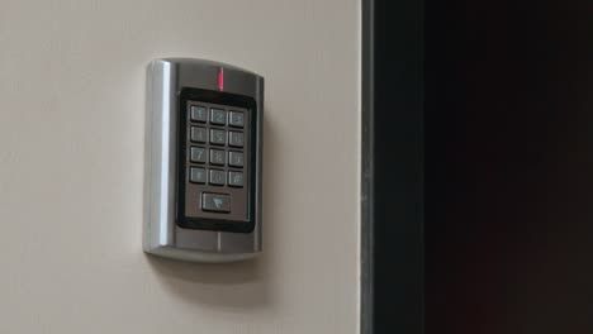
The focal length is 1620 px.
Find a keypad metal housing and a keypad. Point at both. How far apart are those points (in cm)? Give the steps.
Keypad metal housing: at (174, 165), depth ≈ 98.3 cm
Keypad: at (217, 161), depth ≈ 99.8 cm
Gap across the image ≈ 2.6 cm
Depth gap = 99.8 - 98.3 = 1.5 cm
Straight-line distance = sqrt(gap across the image^2 + depth gap^2) = sqrt(2.6^2 + 1.5^2) = 3.0 cm
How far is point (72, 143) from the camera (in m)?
0.970
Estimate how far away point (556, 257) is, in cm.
122.3
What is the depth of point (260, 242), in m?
1.013
